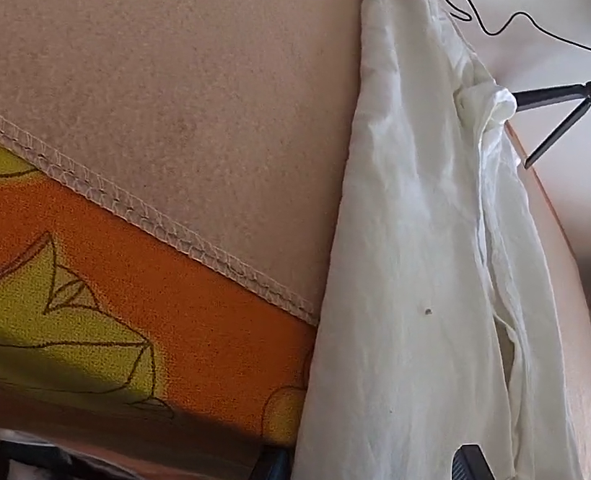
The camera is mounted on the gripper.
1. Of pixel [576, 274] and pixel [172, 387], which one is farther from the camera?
pixel [576, 274]
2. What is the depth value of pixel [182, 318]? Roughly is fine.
11 cm
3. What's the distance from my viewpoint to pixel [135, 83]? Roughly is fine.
12 cm
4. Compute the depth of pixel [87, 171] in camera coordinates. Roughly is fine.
10 cm
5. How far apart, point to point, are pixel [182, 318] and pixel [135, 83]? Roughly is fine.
7 cm
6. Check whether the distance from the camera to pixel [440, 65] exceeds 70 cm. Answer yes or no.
no
